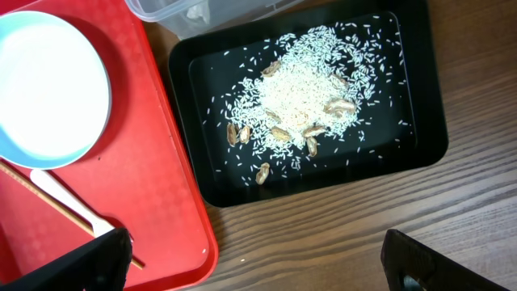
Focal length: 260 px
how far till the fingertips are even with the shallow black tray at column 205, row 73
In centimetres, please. 24.8 cm.
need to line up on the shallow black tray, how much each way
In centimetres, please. 6.2 cm to the left and 1.9 cm up.
